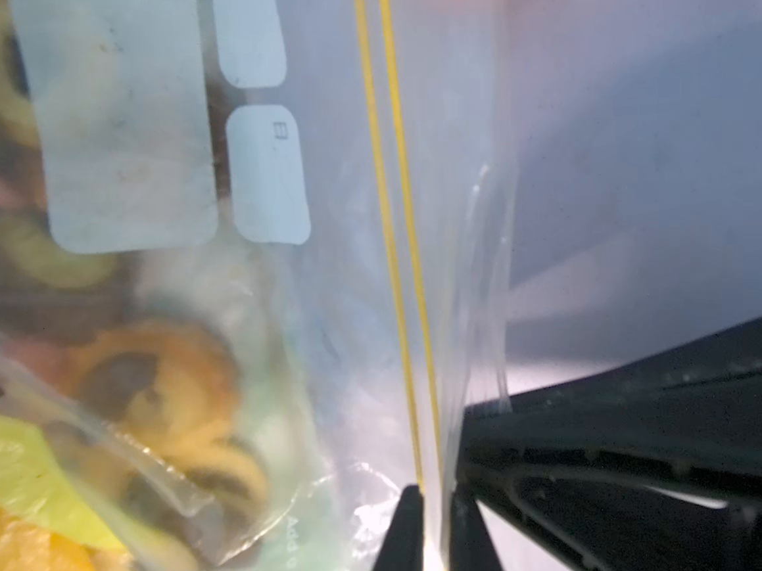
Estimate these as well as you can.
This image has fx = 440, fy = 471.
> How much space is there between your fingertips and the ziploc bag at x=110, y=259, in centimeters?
10.0 centimeters.
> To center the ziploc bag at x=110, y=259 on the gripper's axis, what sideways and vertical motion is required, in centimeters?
8.4 centimeters to the left / 3.5 centimeters up.
